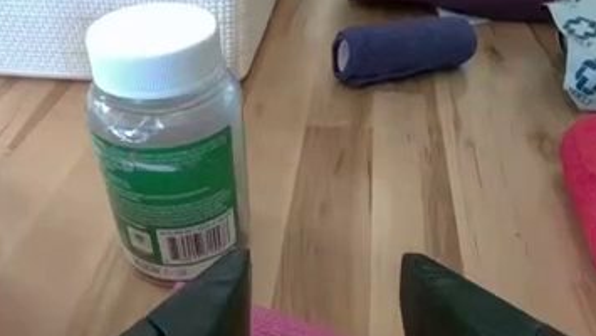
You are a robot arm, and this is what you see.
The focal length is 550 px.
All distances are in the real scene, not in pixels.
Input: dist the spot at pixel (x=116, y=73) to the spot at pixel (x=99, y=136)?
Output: 3.0 cm.
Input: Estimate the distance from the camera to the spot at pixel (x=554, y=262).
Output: 27.6 cm.
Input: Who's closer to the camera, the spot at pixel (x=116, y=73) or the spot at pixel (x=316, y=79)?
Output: The spot at pixel (x=116, y=73).
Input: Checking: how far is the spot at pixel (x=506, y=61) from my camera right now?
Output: 44.4 cm.
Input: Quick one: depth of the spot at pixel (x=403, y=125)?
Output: 37.6 cm.
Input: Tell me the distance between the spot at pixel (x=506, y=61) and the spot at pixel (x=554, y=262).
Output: 21.8 cm.
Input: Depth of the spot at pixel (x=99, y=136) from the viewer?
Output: 21.5 cm.
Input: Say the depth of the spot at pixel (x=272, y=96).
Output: 40.7 cm.
